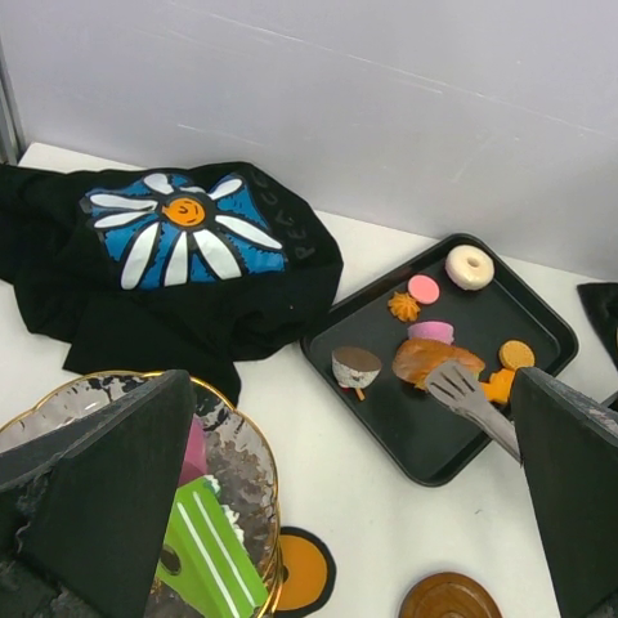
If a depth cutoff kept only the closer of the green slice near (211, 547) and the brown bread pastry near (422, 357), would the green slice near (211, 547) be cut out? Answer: no
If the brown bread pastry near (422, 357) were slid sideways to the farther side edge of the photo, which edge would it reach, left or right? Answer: left
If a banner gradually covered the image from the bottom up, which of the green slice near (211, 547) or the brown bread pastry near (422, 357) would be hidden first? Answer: the green slice
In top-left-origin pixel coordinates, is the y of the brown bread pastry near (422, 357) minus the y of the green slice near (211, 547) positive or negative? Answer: negative
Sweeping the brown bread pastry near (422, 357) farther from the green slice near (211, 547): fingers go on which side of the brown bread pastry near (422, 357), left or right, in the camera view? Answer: left
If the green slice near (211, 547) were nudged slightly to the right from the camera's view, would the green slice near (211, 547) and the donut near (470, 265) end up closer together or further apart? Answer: closer together
